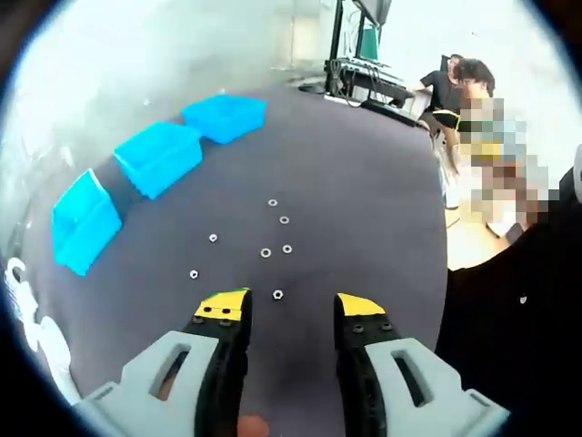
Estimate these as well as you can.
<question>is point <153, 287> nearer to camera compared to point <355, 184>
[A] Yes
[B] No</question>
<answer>A</answer>
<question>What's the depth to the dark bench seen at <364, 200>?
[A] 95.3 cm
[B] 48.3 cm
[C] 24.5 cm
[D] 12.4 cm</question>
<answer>C</answer>
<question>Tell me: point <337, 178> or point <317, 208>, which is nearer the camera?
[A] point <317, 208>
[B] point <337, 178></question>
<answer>A</answer>
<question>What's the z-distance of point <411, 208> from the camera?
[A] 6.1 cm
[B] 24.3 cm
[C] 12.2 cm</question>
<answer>B</answer>
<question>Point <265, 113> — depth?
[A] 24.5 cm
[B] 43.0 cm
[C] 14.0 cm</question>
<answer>B</answer>
